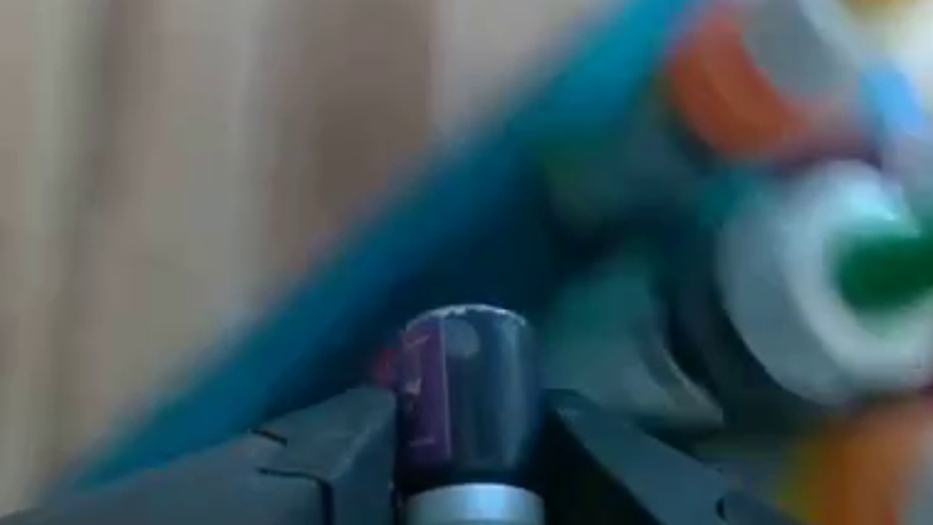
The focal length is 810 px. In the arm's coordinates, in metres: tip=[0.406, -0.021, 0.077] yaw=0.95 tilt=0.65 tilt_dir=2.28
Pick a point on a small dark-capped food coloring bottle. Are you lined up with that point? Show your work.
Small dark-capped food coloring bottle: at (456, 392)
Spot straight below the gripper: (478, 416)
Offset right in the image ≈ -0.006 m
Offset up in the image ≈ 0.002 m
Image right, in the arm's axes = (cos(yaw), sin(yaw)) = (cos(0.95), sin(0.95)) = (0.582, 0.813)
Image up, in the arm's axes = (-sin(yaw), cos(yaw)) = (-0.813, 0.582)
Move = offset right × image right + offset up × image up = -0.006 × (0.582, 0.813) + 0.002 × (-0.813, 0.582) = (-0.005, -0.004) m
Target = tip + move = (0.406, -0.021) + (-0.005, -0.004) = (0.401, -0.025) m
Distance to move = √((-0.005)² + (-0.004)²) = 0.006 m
Lined up (within 0.02 m)? 0.006 < 0.02, so yes
